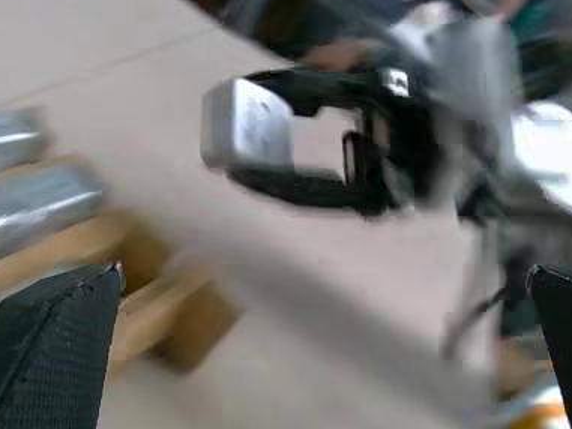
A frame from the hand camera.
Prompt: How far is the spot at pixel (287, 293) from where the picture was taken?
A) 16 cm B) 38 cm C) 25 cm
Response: B

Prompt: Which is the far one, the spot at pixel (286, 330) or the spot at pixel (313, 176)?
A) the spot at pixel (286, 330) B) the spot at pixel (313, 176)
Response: A

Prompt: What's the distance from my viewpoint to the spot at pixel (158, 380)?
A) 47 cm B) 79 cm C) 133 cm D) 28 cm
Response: D

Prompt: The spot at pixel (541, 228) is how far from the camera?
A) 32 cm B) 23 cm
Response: A

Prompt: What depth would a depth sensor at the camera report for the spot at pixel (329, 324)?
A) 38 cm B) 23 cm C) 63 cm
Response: A

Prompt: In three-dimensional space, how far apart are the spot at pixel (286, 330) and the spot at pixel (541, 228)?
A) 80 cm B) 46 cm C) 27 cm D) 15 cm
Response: D

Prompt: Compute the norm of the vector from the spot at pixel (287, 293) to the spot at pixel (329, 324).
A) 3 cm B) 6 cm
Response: A

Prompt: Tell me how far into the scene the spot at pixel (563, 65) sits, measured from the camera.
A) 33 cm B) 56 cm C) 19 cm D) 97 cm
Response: D

